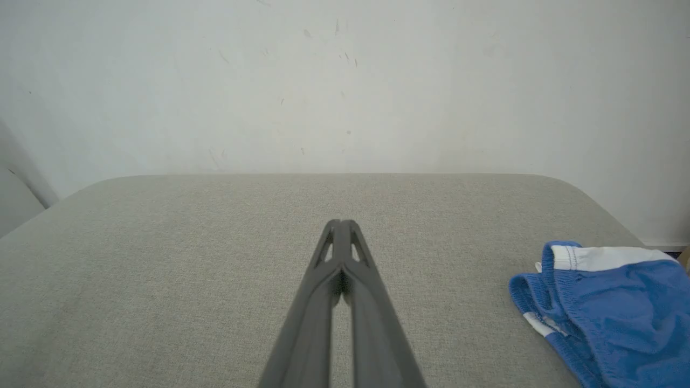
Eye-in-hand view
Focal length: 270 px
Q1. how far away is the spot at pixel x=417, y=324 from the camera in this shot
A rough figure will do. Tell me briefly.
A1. Roughly 25 cm from the viewpoint.

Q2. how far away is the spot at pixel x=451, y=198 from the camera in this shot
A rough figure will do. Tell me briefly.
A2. Roughly 43 cm from the viewpoint.

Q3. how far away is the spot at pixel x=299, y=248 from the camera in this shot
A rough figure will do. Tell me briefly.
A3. Roughly 34 cm from the viewpoint.

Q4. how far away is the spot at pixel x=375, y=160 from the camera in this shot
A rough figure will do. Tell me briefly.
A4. Roughly 67 cm from the viewpoint.

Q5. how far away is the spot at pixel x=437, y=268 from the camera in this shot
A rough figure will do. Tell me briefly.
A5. Roughly 30 cm from the viewpoint.

